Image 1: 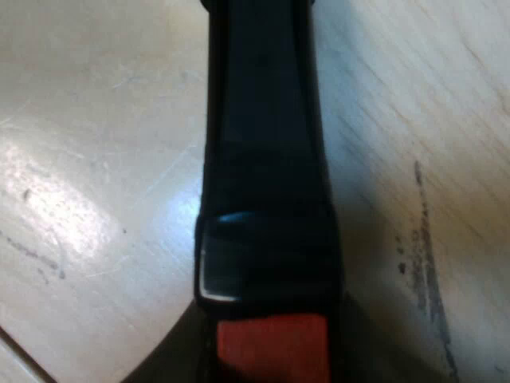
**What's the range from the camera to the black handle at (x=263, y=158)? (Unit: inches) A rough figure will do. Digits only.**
4

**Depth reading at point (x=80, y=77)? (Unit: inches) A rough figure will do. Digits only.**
5

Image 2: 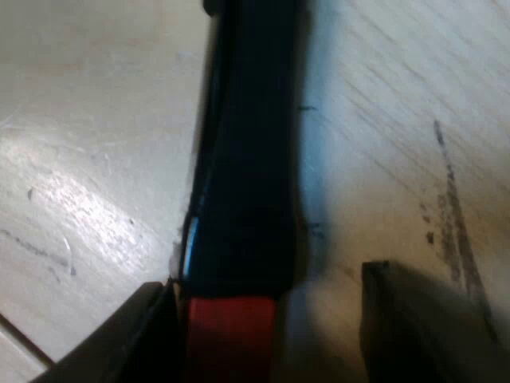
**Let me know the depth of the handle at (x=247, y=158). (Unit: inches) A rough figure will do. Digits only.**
4

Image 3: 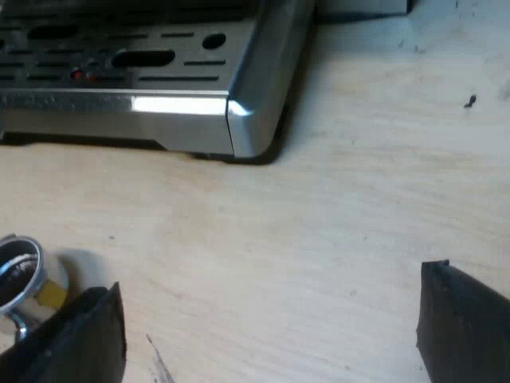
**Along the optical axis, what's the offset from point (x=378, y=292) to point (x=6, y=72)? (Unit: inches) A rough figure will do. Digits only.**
5

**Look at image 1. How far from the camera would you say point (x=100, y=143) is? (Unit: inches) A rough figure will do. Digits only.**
5

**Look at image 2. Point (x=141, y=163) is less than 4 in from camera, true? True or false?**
False.

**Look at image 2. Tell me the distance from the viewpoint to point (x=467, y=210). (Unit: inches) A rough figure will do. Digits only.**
5

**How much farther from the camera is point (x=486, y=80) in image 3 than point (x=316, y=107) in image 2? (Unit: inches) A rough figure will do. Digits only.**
9

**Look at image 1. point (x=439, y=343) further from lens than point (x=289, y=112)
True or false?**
True.

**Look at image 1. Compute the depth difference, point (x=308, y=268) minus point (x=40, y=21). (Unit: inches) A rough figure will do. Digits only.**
-2

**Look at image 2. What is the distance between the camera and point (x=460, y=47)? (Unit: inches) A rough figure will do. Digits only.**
5

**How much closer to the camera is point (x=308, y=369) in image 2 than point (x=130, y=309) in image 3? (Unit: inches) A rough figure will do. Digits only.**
8

